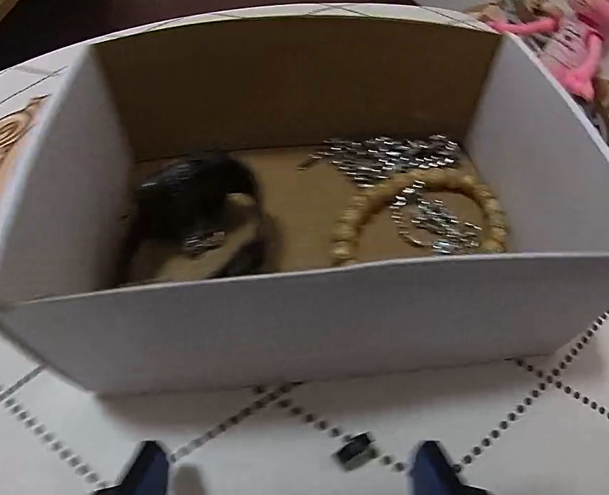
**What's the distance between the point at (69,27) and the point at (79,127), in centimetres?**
165.9 cm

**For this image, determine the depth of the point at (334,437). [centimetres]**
13.0 cm

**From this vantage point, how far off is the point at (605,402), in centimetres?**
13.8 cm

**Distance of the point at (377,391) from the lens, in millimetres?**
140 mm

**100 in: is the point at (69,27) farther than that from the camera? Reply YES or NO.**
NO

